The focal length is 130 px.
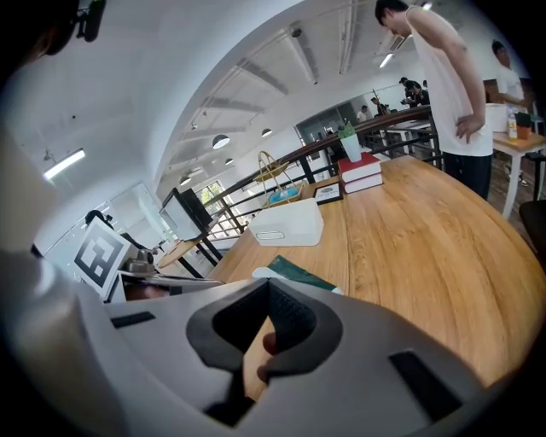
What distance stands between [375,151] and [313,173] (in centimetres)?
56.0

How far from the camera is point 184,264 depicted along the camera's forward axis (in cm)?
139.0

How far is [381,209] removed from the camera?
341 mm

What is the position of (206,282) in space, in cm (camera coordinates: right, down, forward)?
(-8.5, 8.7, 14.7)

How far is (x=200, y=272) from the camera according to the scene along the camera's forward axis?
2.16 meters

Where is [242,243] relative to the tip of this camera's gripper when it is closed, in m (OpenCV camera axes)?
(-0.137, 0.086, 0.512)

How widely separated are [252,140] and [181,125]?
15.840 feet

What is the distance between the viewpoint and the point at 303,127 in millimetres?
5001

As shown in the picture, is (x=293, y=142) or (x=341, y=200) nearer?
(x=341, y=200)

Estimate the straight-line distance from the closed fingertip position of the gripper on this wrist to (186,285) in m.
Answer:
0.10

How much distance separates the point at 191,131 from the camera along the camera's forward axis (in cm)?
342.8

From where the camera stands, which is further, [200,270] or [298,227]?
[200,270]

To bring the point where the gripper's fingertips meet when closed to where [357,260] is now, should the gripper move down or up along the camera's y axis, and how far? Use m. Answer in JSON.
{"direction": "down", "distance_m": 0.053}

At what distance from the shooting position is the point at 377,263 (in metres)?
0.23

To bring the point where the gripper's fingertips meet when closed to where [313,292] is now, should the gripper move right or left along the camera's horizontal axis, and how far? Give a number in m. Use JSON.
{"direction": "right", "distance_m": 0.036}

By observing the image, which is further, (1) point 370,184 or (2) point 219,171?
(2) point 219,171

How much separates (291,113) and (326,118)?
148.9 cm

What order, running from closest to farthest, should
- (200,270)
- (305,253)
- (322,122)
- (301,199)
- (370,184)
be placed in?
(305,253)
(370,184)
(301,199)
(200,270)
(322,122)

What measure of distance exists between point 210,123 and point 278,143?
10.358 feet

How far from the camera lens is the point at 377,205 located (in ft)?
1.21

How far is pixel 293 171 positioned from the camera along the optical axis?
19.855 feet

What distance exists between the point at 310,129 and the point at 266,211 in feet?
19.84

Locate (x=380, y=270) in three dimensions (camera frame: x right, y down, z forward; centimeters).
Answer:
(22.6, 11.4, 20.8)

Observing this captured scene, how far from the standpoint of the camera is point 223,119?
13.121 feet

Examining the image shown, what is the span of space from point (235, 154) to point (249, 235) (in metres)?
6.47

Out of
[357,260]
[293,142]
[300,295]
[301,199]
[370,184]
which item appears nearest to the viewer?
[300,295]

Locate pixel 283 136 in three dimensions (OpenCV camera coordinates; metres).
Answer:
(0.550, -3.652, 5.434)
